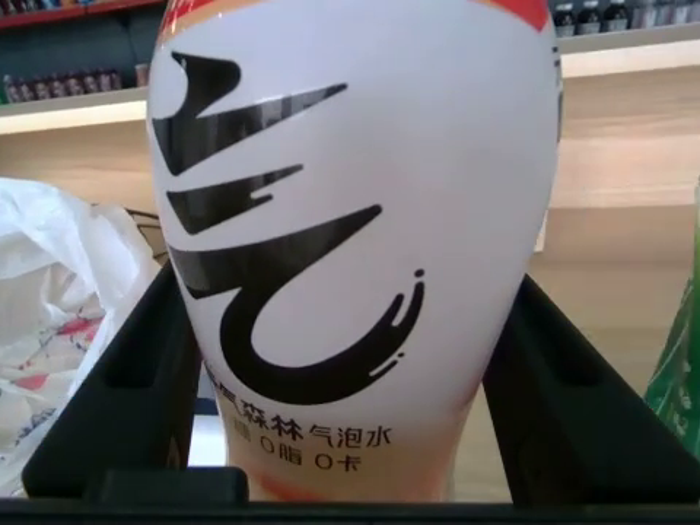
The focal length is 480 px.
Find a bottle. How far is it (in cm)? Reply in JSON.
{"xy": [350, 248], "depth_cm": 6.8}
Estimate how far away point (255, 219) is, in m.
0.069
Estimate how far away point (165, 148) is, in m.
0.073
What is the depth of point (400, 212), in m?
0.066
